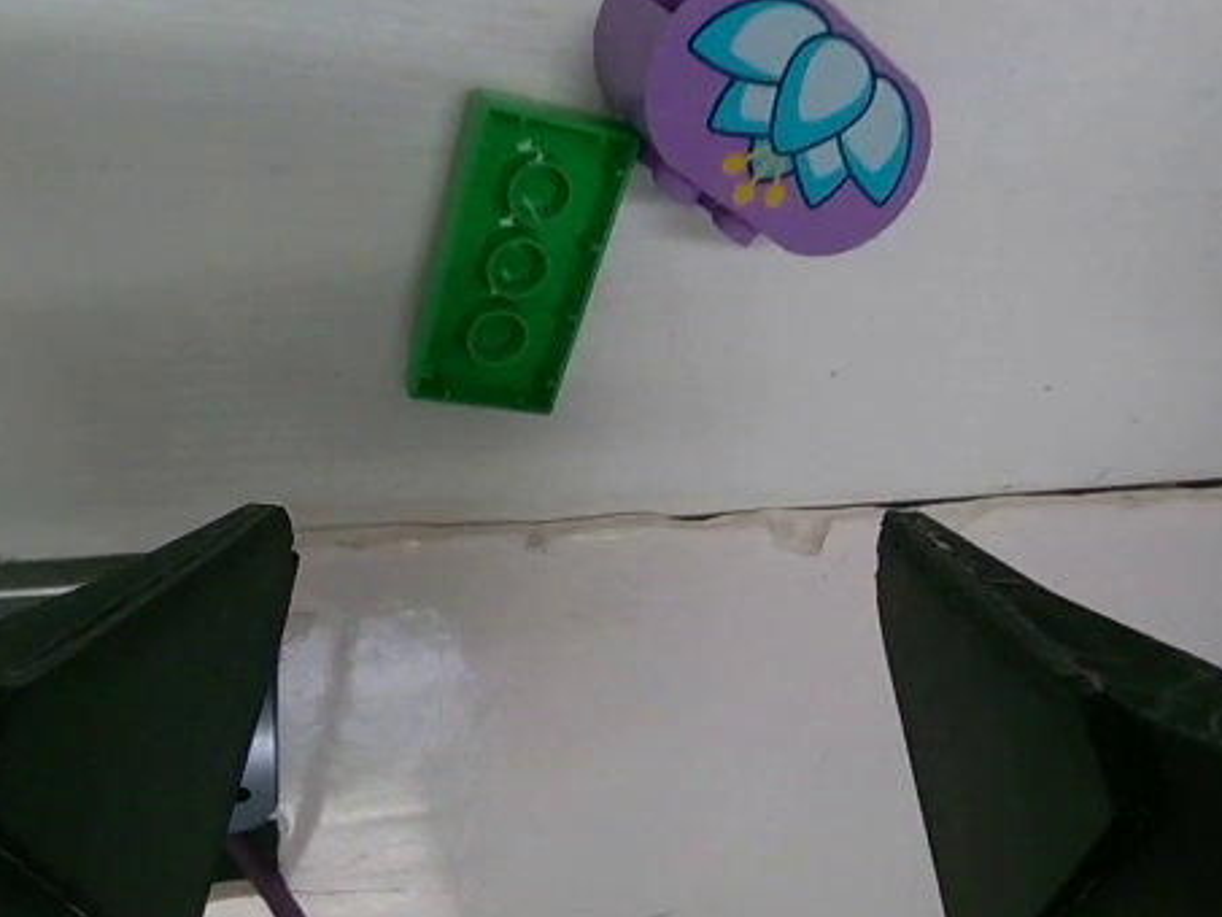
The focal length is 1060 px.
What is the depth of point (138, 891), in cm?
10.5
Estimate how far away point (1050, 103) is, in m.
0.243
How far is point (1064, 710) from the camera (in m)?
0.086
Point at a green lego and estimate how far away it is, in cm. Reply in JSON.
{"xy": [538, 179], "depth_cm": 20.8}
